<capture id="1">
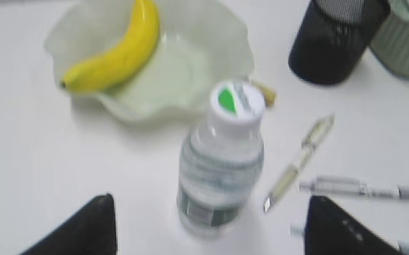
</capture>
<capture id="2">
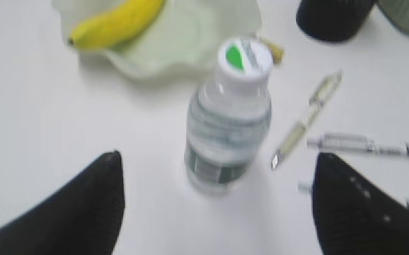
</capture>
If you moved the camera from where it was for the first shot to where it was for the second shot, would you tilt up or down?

Down

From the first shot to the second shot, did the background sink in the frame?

No

